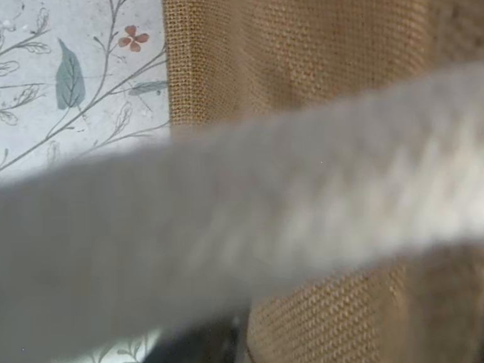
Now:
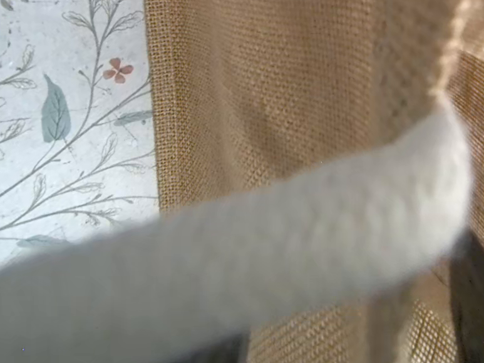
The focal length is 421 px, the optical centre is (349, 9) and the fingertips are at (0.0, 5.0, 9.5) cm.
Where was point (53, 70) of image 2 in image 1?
[68, 35]
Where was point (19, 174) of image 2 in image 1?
[33, 141]
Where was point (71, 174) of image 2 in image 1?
[85, 143]
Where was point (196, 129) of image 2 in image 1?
[212, 101]
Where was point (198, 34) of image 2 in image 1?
[216, 2]
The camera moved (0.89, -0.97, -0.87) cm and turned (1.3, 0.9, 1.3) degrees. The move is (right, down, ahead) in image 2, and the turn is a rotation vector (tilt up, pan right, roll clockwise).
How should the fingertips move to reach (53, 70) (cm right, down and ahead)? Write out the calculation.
In image 1: (68, 35)
Lens distortion: small, but non-square pixels can throw off triangulation
Depth ≈ 22.7 cm
Right of the camera ≈ -16.0 cm
Down from the camera ≈ 3.1 cm
Offset = (right, down, depth) − fingertips = (-16.0, 3.1, 22.7) − (0.0, 5.0, 9.5) = (-16.0, -1.9, 13.2) cm
Between the fingers? no
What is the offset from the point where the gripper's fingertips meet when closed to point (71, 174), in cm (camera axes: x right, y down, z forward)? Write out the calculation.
In image 1: (85, 143)
Lens distortion: small, but non-square pixels can throw off triangulation
Depth ≈ 23.8 cm
Right of the camera ≈ -15.8 cm
Down from the camera ≈ 8.8 cm
Offset = (right, down, depth) − fingertips = (-15.8, 8.8, 23.8) − (0.0, 5.0, 9.5) = (-15.8, 3.8, 14.3) cm
Between the fingers? no
